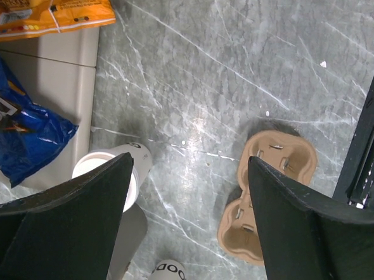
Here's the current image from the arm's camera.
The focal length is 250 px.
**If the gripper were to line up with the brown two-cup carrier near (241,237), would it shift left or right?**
right

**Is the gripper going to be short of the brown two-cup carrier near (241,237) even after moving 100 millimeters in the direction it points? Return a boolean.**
False

